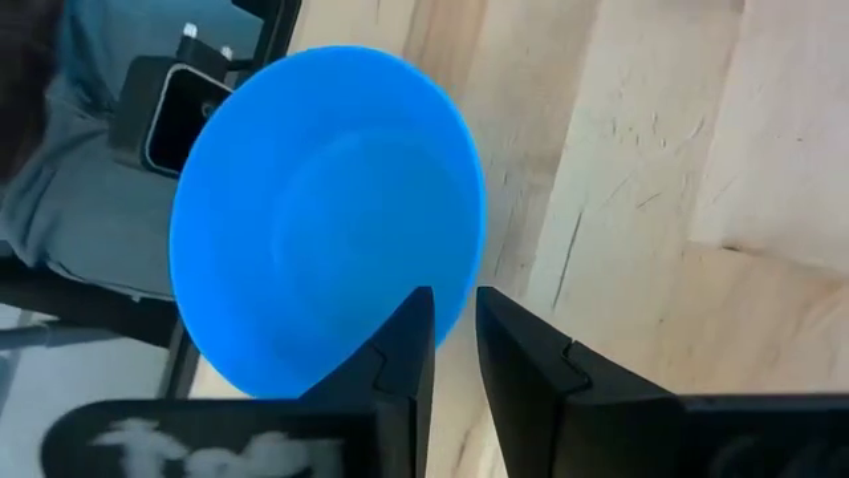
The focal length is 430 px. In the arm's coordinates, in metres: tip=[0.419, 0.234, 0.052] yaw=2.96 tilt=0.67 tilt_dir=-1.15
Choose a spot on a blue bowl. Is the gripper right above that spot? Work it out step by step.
Blue bowl: at (328, 218)
Going straight down, the gripper lands at: (511, 312)
Offset right in the picture ≈ -0.055 m
Offset up in the picture ≈ 0.033 m
Picture right, in the arm's axes = (cos(yaw), sin(yaw)) = (cos(2.96), sin(2.96)) = (-0.984, 0.181)
Picture up, in the arm's axes = (-sin(yaw), cos(yaw)) = (-0.181, -0.984)
Move = offset right × picture right + offset up × picture up = -0.055 × (-0.984, 0.181) + 0.033 × (-0.181, -0.984) = (0.048, -0.042) m
New position = tip + move = (0.419, 0.234) + (0.048, -0.042) = (0.467, 0.192) m
Length of the move = √(0.048² + (-0.042)²) = 0.064 m
Lined up (within 0.02 m)? 0.064 ≥ 0.02, so no
